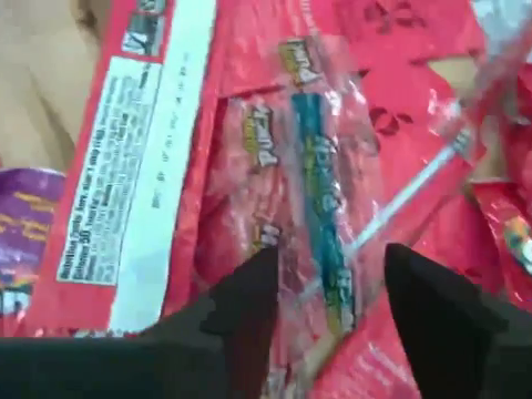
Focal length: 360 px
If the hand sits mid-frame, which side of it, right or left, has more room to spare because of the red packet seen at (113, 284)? right
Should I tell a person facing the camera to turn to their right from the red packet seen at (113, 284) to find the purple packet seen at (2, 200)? yes
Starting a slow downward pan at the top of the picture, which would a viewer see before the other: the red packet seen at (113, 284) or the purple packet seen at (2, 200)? the purple packet
